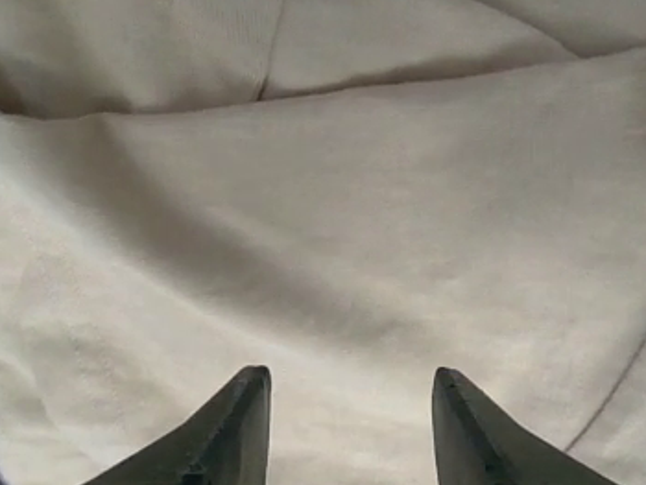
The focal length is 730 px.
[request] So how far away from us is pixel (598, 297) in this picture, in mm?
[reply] 167 mm
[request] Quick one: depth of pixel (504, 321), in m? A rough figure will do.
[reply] 0.17 m
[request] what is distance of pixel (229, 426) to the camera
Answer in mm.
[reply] 110 mm
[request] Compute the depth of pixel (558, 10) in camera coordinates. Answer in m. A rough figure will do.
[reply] 0.13 m
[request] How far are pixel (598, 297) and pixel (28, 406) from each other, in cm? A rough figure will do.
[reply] 18 cm
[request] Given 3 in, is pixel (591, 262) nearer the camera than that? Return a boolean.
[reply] False
